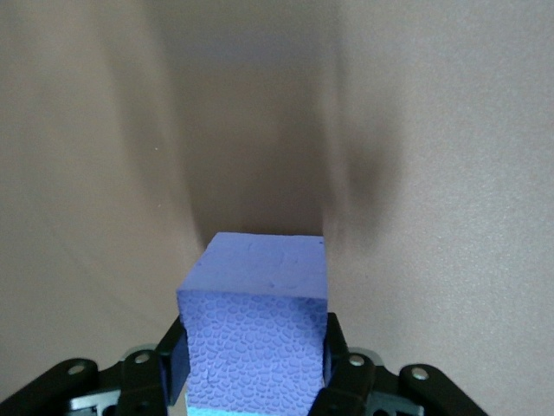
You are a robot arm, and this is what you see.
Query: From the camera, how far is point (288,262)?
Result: 0.151 m.
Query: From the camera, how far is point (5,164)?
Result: 0.227 m.
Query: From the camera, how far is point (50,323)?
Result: 0.280 m.
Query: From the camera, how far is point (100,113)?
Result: 0.191 m.
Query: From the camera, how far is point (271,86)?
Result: 0.159 m.
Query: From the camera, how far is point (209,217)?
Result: 0.195 m.
